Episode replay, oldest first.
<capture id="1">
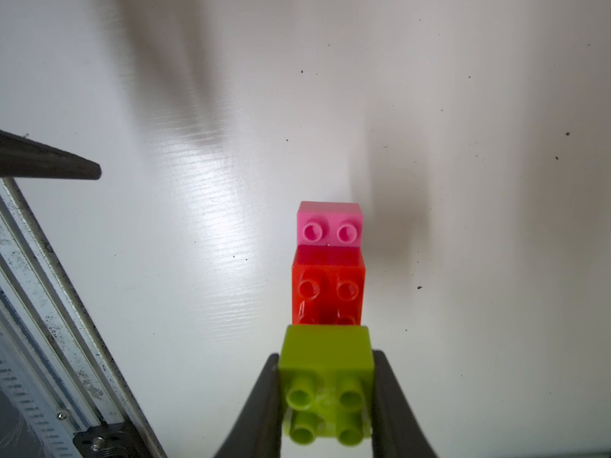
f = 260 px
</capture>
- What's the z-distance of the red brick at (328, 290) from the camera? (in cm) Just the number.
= 10.7
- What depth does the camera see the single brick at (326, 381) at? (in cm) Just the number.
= 8.0
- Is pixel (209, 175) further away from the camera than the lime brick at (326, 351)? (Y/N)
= Y
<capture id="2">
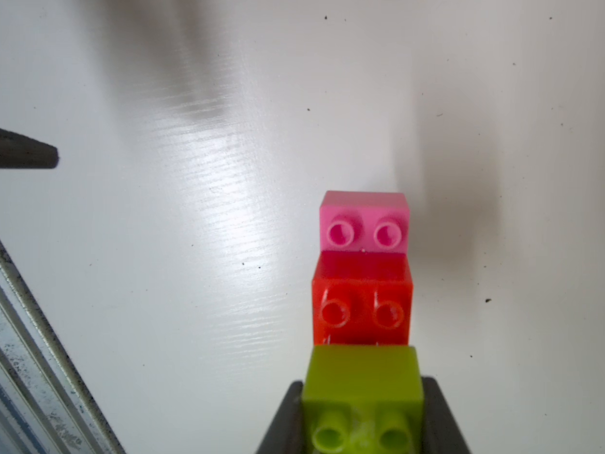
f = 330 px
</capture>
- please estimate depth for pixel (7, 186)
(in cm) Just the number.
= 24.1
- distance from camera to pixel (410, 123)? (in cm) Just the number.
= 18.5
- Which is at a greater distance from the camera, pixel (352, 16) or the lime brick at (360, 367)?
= pixel (352, 16)
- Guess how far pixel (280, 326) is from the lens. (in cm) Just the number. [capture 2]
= 25.0
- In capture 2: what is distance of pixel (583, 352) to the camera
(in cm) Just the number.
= 22.0
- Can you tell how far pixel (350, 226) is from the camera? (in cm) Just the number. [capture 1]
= 11.0
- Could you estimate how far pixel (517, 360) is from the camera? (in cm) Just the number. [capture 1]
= 26.7
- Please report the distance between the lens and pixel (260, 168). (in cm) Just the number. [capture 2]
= 21.0
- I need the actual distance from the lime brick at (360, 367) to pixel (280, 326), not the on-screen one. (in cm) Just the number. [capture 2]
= 17.0
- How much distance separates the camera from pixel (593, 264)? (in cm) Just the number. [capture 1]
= 22.7
